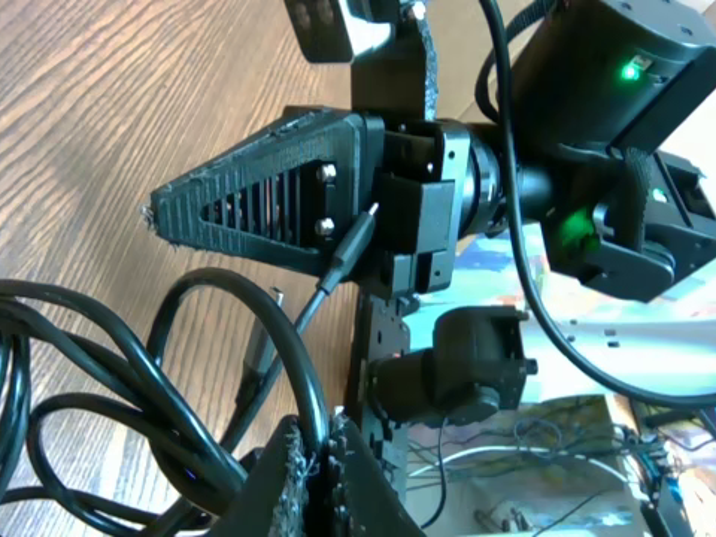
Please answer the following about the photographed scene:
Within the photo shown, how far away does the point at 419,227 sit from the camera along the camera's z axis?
0.589ft

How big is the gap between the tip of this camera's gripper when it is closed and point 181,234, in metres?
0.10

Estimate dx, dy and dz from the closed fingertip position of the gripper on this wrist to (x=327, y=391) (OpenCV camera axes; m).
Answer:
(-0.023, 0.084, 0.370)

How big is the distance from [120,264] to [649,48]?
331 mm

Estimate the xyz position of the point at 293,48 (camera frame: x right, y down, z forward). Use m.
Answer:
(-0.092, -0.309, 0.675)

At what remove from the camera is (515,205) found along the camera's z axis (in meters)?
0.23

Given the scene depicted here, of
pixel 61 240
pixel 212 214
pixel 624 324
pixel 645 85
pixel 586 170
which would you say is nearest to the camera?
pixel 212 214

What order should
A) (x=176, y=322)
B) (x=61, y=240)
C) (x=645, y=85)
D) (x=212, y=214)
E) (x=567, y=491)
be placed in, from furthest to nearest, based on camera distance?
(x=567, y=491) → (x=176, y=322) → (x=61, y=240) → (x=645, y=85) → (x=212, y=214)

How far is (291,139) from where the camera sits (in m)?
0.17

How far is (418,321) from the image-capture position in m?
0.60

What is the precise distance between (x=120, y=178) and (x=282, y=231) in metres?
0.25

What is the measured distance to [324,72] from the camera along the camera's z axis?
72.2 centimetres

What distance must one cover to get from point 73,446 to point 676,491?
156.1 centimetres

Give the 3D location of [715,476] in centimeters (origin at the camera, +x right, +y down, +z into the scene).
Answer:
(119.9, 70.1, 169.9)

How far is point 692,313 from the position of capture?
389 millimetres

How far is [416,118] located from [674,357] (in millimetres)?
307

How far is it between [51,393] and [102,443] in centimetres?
4.4

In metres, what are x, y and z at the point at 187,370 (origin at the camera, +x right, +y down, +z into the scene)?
(-0.128, 0.076, 0.353)

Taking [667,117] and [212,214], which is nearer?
[212,214]

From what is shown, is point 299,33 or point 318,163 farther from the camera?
point 299,33

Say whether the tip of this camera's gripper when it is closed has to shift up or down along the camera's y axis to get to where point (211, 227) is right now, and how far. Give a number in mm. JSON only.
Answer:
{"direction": "up", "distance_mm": 49}

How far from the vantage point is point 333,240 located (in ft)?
0.64

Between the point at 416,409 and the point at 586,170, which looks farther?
the point at 416,409

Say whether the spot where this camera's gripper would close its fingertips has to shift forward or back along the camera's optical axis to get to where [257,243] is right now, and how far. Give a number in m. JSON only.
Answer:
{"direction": "forward", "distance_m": 0.085}

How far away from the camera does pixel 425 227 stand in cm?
18.1

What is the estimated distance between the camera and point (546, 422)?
157.6 centimetres

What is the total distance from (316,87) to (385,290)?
56.7 cm
